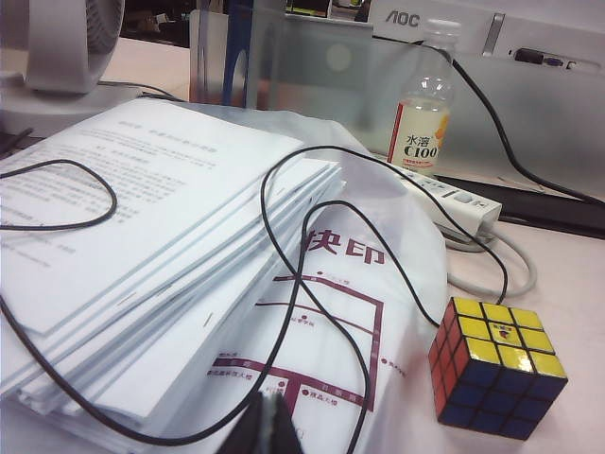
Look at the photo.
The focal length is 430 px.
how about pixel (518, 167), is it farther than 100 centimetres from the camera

no

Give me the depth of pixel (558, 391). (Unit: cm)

Somewhere near 24.2 centimetres.

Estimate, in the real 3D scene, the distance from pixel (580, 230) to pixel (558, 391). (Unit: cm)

About 36.1 centimetres, straight-line.

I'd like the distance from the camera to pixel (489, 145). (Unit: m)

Around 0.640 metres.

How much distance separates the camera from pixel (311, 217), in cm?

It's 35.5 centimetres away.

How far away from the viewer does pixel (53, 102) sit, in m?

Maybe 0.536 metres.

